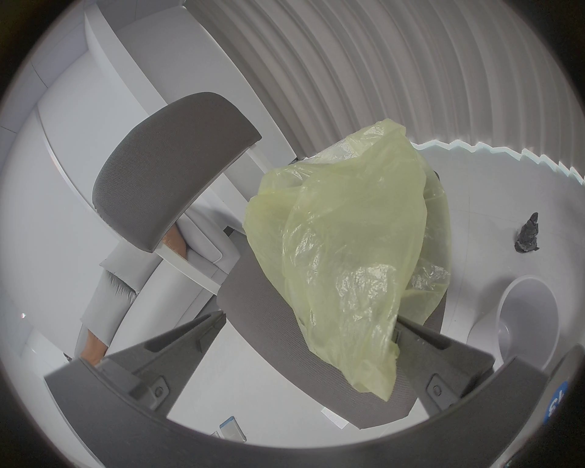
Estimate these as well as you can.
estimated depth of the spot at pixel (364,105) = 100.5 cm
distance the spot at pixel (211,128) to the spot at pixel (358,123) = 136.4 cm
farther of the spot at pixel (200,241) and the spot at pixel (400,118) = the spot at pixel (400,118)
camera distance the spot at pixel (159,313) minus the spot at pixel (211,128) = 38.6 cm
